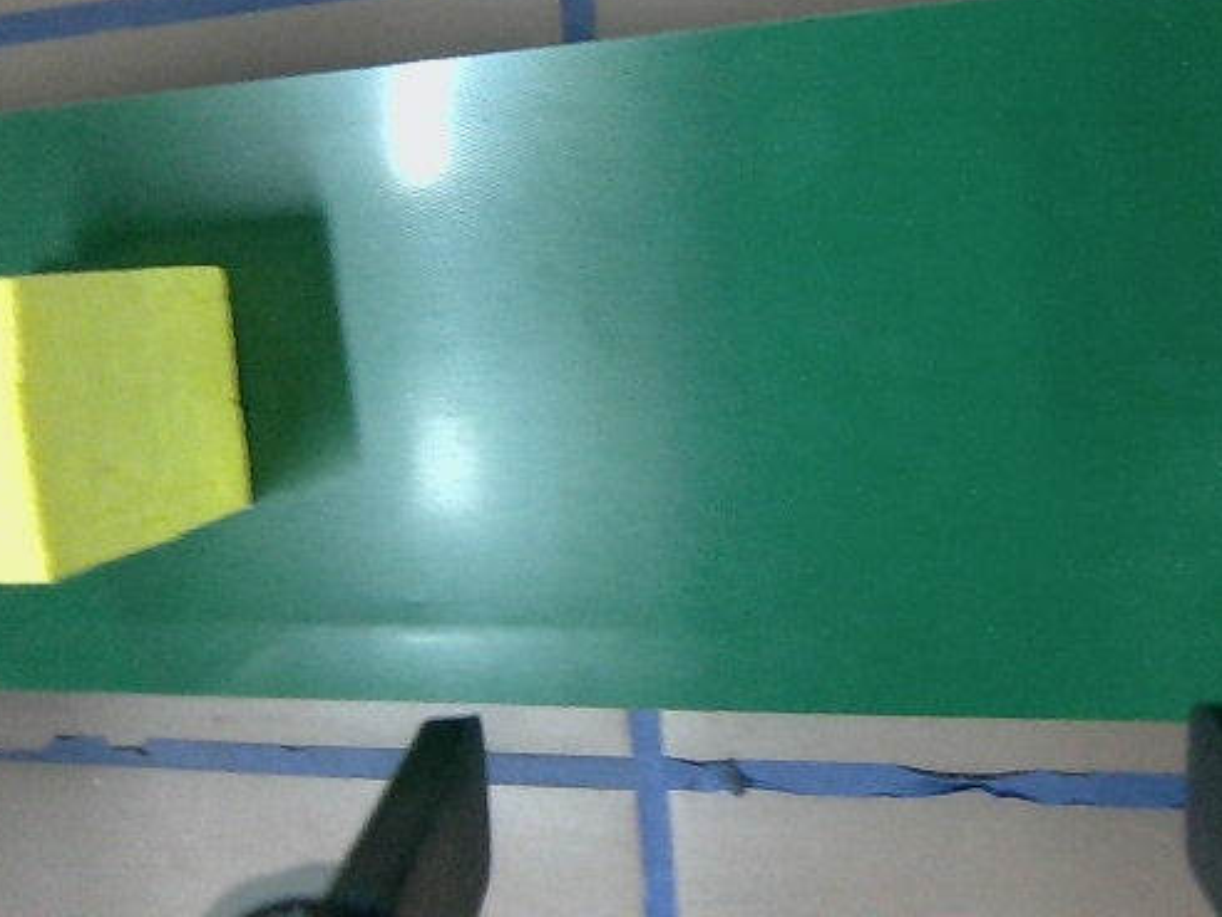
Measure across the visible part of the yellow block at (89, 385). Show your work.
True size ≈ 6.3 cm
Edge pixels: (84, 271), (99, 564)
Size in the image = √((99 − 84)² + (564 − 271)²) = 293 px
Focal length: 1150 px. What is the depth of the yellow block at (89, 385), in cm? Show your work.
Distance from the camera = focal length × true size ÷ size in the image = 1150 × 6.3 ÷ 293 = 24.7 cm
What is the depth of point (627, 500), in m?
0.259
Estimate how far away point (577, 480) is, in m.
0.261
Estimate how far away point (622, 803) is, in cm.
34.3
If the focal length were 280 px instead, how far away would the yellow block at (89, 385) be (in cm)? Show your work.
Distance from the camera = focal length × true size ÷ size in the image = 280 × 6.3 ÷ 293 = 6.0 cm
